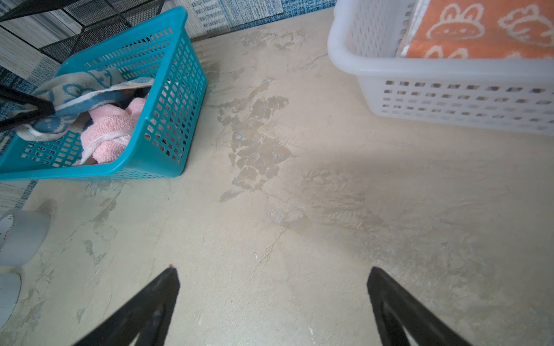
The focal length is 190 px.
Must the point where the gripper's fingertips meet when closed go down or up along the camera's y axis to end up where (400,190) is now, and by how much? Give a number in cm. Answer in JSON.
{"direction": "up", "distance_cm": 3.1}

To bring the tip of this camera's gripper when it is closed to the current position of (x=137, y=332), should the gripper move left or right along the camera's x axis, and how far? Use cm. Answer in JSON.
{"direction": "left", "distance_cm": 4.6}

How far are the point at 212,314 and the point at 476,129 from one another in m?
0.336

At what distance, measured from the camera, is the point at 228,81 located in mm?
363

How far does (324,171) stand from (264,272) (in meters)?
0.128

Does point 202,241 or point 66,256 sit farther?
point 66,256

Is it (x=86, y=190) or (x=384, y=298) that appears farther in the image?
(x=86, y=190)

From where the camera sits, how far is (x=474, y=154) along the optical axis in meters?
0.188

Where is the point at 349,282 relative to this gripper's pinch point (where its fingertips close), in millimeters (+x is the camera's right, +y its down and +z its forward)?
(73, 51, 92)

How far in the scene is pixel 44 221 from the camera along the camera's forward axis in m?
0.397

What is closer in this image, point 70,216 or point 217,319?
point 217,319

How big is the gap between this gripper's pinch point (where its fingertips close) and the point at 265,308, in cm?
13.9

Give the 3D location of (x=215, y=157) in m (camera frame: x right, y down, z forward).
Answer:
(-0.091, -0.018, 0.305)

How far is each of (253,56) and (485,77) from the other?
332 mm

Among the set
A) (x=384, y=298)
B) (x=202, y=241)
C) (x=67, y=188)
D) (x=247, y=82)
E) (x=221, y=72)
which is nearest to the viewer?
(x=384, y=298)

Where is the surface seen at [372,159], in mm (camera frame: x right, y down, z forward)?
(111, -11, 220)

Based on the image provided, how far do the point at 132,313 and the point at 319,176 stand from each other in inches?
7.94

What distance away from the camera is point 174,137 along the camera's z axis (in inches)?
11.23

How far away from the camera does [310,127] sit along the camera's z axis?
0.867 ft

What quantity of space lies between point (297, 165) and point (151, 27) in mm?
328

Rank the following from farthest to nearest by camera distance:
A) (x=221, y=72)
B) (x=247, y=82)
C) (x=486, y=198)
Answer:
1. (x=221, y=72)
2. (x=247, y=82)
3. (x=486, y=198)

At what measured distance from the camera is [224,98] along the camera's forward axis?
13.73 inches

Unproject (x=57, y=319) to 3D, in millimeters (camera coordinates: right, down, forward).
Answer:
(-334, 215, 300)

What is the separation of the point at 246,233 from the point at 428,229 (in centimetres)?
18.9

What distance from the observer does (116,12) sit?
46.6cm

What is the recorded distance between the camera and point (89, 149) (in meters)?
0.228

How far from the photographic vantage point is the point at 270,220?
0.776ft
